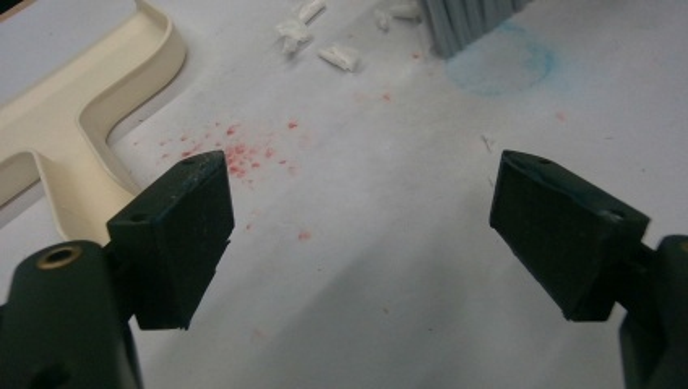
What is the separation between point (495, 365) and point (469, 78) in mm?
116

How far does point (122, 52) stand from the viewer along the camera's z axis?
9.23 inches

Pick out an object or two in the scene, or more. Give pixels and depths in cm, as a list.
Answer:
- dustpan [65,122]: 20.8 cm
- pale blue stain [502,65]: 15.7 cm

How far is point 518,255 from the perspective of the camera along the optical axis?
90 millimetres

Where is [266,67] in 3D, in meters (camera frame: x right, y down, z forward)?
(-0.043, -0.070, 0.193)

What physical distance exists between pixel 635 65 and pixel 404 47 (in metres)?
0.096

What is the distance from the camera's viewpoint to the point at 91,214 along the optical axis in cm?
15.5

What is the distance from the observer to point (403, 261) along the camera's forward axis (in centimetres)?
12.2

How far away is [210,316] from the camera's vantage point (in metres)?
0.127

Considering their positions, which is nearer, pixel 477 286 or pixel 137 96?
pixel 477 286

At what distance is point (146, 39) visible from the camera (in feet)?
0.772

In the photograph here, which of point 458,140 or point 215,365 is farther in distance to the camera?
point 458,140

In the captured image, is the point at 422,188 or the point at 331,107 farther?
the point at 331,107

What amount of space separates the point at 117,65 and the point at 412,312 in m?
0.238

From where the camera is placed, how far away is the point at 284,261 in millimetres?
131

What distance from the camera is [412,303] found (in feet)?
0.374

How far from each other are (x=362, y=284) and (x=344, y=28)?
0.145 m

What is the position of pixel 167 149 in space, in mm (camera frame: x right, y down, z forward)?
(-89, -23, 177)
